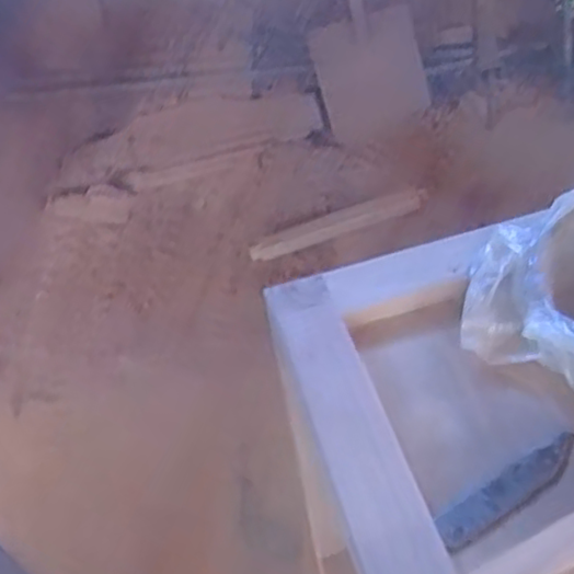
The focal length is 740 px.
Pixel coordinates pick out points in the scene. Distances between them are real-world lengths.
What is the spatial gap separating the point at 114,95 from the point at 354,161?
0.69 m

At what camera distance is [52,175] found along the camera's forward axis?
193.0 centimetres

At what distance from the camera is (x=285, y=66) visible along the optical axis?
1.94 meters

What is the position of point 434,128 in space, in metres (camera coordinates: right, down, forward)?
(0.368, -0.398, 1.838)

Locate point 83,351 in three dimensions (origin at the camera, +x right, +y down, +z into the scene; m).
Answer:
(-0.448, 0.139, 1.627)

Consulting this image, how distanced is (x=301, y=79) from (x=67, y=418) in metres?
1.03

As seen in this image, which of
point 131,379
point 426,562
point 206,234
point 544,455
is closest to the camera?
point 426,562

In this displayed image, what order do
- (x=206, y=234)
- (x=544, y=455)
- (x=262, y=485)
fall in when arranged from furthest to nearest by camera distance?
(x=206, y=234) > (x=262, y=485) > (x=544, y=455)

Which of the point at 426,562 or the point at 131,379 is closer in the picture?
the point at 426,562

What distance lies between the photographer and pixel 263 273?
171.0cm

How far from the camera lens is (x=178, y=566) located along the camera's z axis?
4.119 ft

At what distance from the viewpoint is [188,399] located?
154.0 centimetres

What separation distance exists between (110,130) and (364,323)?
4.835ft

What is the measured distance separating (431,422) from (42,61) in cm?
181.5

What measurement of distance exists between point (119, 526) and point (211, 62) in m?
1.28

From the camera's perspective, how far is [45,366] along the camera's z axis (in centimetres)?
158.0

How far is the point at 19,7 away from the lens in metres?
2.04

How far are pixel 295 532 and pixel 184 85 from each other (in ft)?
4.01

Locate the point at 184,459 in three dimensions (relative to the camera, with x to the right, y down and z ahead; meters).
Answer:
(-0.196, 0.326, 1.426)

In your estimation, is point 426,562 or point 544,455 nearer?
point 426,562

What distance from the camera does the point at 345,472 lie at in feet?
1.83

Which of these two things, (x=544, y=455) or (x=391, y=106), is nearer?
(x=544, y=455)

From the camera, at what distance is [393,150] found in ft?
6.12
